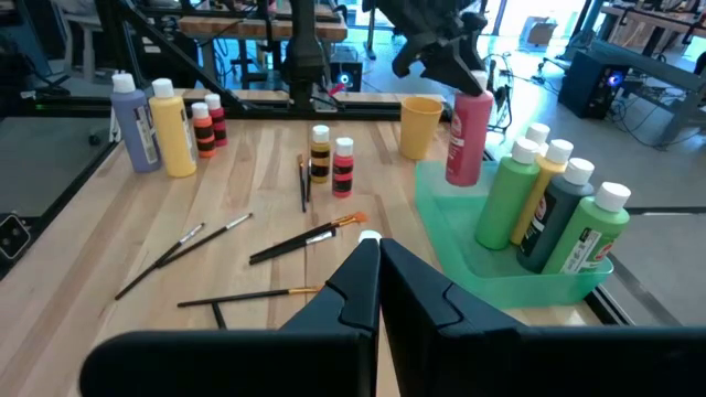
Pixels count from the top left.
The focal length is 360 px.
**Question:** If you pull the yellow paint bottle at (174, 139) toward the centre of the photo, on which side of it are you, right or left?
**Answer:** right

**Question:** To avoid crossing, the arm entering from the image's right edge should take which object, the yellow paint bottle at (174, 139) or the ochre bottle at (320, 131)?
**Answer:** the ochre bottle

